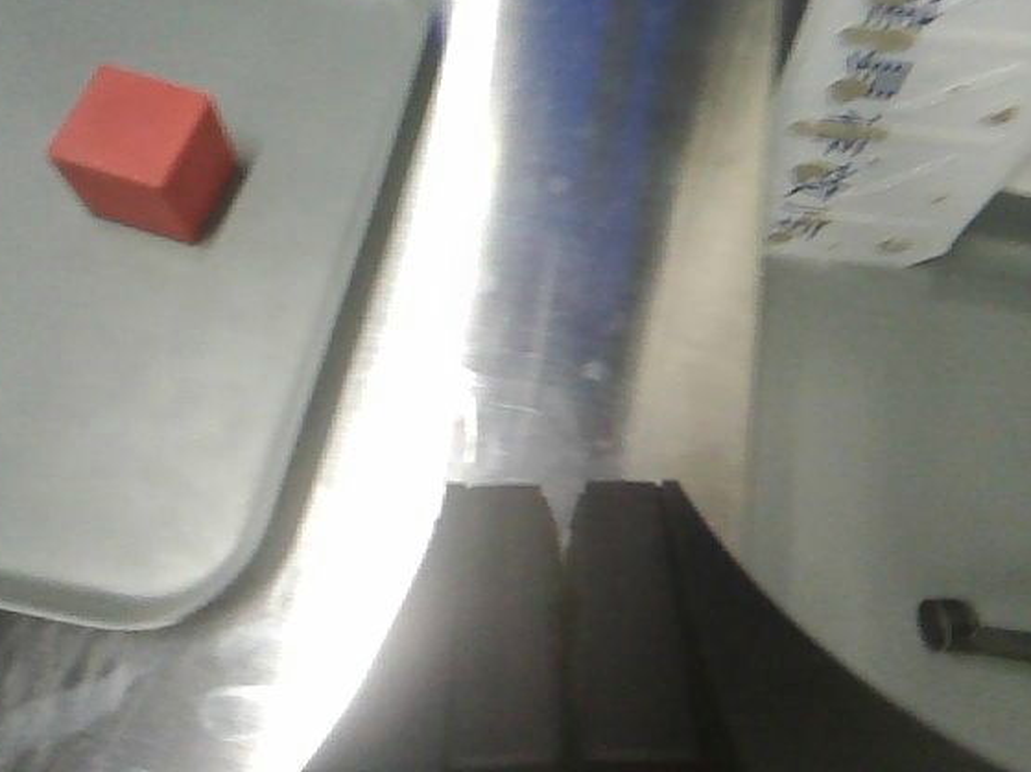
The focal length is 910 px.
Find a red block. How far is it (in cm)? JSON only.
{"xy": [142, 146], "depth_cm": 25.9}
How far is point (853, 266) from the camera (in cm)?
125.2
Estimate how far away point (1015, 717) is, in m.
1.00
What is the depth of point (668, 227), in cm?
31.3
